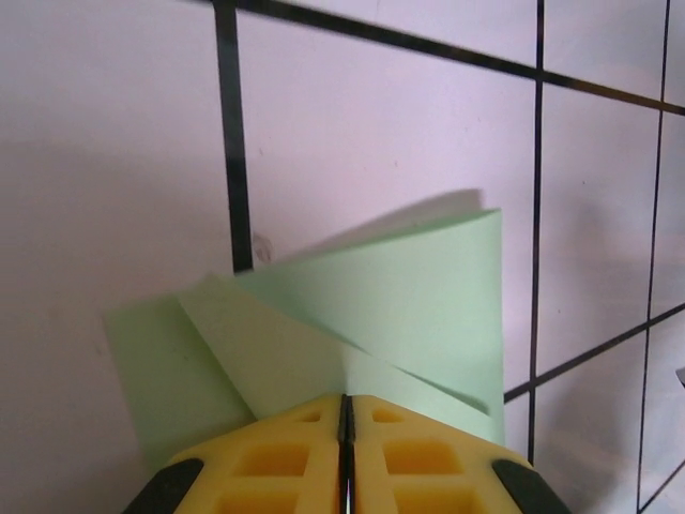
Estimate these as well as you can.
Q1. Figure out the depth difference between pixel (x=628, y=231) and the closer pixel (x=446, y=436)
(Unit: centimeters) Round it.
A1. 11

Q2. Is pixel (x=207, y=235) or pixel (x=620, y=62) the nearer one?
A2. pixel (x=207, y=235)

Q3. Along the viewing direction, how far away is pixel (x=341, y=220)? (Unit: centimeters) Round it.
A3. 9

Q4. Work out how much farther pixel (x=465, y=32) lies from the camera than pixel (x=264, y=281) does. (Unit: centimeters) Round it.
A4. 3

